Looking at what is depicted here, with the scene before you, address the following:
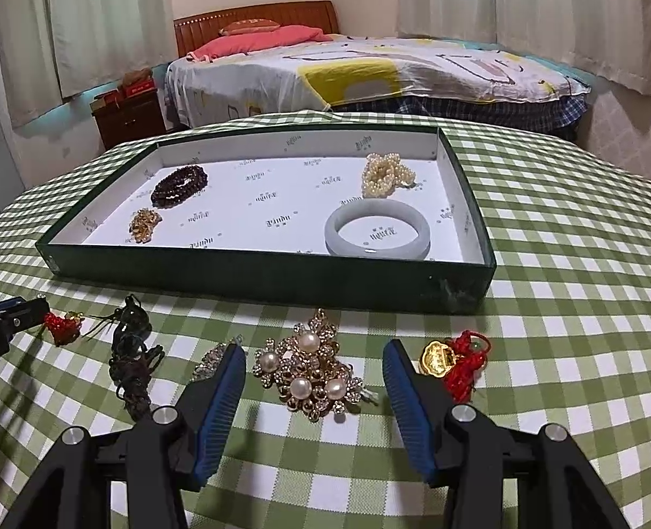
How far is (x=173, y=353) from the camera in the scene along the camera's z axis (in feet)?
0.504

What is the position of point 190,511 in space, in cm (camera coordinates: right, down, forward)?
(-5.1, 9.6, 9.3)

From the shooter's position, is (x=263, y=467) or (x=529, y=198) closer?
(x=263, y=467)

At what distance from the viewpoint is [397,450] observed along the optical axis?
0.112 metres

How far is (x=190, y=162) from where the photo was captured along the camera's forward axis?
352 millimetres

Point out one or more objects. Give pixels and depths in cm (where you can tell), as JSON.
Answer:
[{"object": "wooden nightstand", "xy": [129, 116], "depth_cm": 167.9}, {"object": "pale jade bangle", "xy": [377, 229]}, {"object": "bed", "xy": [366, 68], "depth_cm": 55.1}, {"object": "dark green tray", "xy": [268, 272], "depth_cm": 16.1}, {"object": "small rhinestone clip", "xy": [212, 360]}]

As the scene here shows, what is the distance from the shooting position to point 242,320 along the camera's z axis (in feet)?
0.556

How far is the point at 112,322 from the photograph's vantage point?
17.2 centimetres

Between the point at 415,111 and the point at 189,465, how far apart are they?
0.721 metres

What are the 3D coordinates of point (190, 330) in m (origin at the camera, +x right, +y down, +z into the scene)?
(-0.073, 0.036, 0.165)

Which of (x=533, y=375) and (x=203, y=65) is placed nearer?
(x=533, y=375)

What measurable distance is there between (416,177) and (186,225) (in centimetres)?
20.0

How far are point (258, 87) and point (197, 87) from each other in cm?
73.7

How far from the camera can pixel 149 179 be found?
336 mm

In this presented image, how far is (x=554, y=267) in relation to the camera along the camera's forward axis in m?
0.182

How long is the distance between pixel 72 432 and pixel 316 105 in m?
0.575

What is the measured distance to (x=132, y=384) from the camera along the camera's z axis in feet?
0.424

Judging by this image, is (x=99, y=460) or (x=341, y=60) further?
(x=341, y=60)
